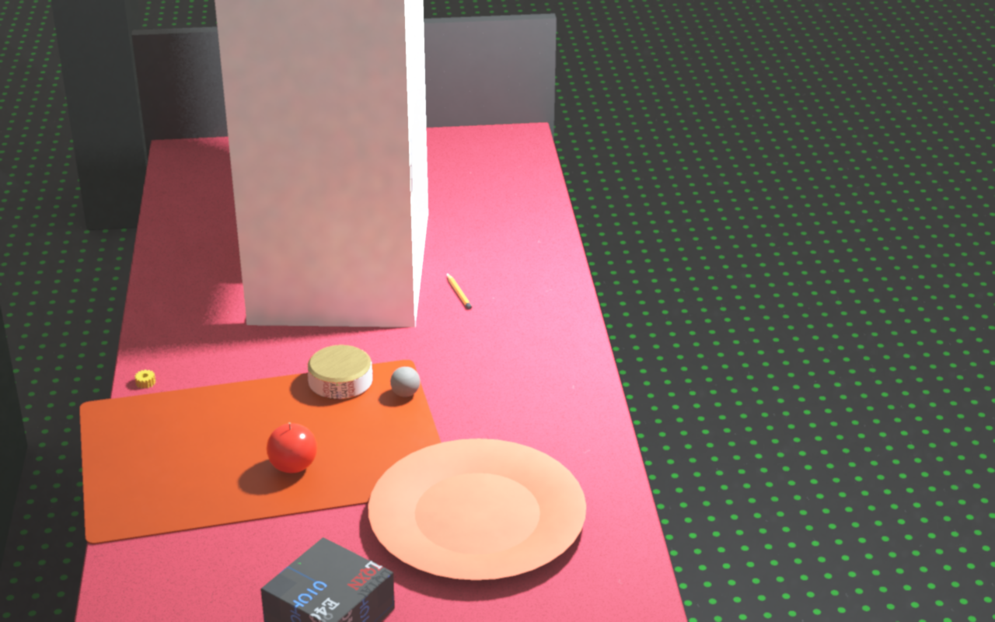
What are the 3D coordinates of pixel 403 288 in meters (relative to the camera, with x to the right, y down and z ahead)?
(-0.130, -0.032, 2.302)

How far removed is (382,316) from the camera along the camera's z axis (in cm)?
232.8

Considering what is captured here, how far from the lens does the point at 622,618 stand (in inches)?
72.80

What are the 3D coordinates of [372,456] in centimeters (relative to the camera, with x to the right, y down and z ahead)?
(-15.7, 18.4, 208.7)

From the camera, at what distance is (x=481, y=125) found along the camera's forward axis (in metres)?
2.862

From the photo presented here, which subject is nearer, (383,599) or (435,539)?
(383,599)

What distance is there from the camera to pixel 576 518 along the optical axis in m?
1.965

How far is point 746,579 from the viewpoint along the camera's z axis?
2850mm

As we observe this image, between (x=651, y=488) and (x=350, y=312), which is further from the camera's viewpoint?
(x=651, y=488)

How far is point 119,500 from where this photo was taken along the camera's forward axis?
201.5 centimetres

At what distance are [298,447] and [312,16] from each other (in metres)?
0.540

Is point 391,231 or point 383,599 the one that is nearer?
point 383,599

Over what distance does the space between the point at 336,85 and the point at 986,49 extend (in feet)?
9.983

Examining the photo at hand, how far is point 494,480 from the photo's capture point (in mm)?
2041

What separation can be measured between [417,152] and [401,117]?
0.380m

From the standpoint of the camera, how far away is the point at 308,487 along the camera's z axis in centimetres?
203.5

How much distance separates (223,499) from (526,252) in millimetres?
698
